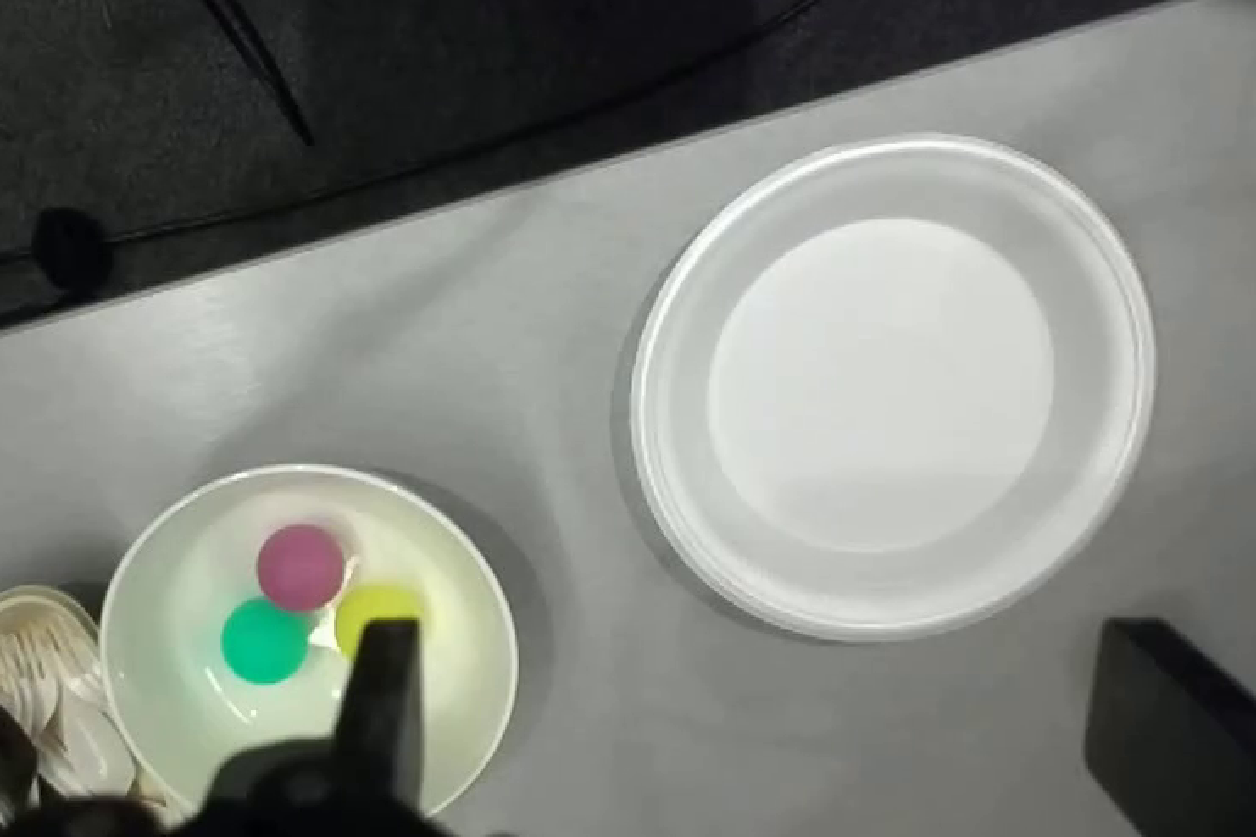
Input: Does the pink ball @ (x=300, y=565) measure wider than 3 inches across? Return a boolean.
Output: false
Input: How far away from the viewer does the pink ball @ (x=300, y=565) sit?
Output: roughly 54.5 centimetres
